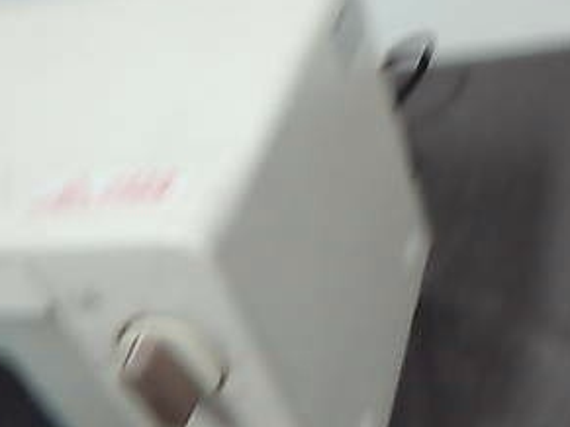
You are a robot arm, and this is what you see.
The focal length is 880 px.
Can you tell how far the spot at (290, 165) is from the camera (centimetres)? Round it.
31 centimetres
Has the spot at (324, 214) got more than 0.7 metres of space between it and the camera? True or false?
False
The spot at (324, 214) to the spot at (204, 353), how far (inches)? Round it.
3 inches
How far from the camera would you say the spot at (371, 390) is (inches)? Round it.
15 inches
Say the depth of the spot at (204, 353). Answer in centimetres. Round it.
28 centimetres
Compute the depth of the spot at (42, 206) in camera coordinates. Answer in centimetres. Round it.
29 centimetres
